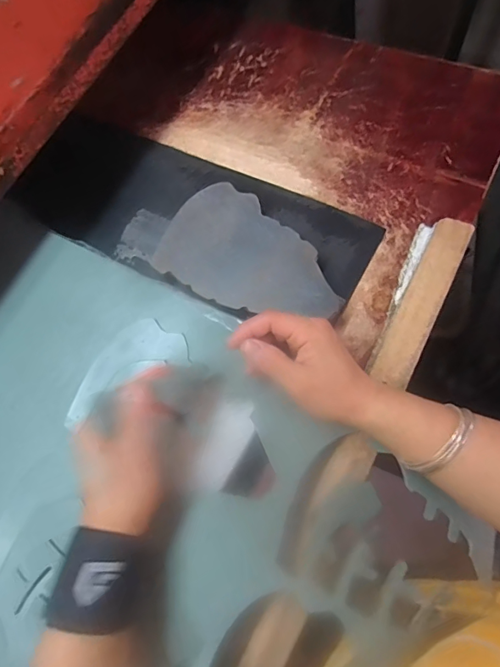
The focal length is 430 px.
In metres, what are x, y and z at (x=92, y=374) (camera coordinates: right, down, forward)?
(-0.141, 0.036, 0.386)

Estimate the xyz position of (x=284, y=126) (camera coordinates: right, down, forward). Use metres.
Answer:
(0.041, -0.249, 0.516)

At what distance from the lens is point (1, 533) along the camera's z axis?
343 millimetres

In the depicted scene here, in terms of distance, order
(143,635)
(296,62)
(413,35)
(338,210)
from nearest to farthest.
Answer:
(143,635), (338,210), (296,62), (413,35)

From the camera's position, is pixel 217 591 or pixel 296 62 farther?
pixel 296 62

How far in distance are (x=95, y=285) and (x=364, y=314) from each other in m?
0.262

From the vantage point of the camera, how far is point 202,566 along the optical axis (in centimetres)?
31.2

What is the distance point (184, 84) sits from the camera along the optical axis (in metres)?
0.569

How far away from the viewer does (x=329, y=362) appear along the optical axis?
314 millimetres

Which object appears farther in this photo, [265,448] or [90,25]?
[90,25]

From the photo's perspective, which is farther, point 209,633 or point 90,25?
point 90,25

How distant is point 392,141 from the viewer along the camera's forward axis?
491 mm

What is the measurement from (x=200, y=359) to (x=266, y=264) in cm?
11.8

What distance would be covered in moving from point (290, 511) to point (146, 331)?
0.648 feet

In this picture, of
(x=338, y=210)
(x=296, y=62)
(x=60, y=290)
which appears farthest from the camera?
(x=296, y=62)

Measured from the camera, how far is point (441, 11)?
1265mm

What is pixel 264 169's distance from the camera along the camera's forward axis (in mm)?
500

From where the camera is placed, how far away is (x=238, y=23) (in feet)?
1.956

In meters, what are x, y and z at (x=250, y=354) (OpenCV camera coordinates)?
(0.000, 0.015, 0.316)

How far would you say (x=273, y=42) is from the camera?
57.3 cm

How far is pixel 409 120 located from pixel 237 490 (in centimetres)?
44.6

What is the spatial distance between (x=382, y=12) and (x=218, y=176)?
4.547 ft

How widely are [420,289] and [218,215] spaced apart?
0.703 ft
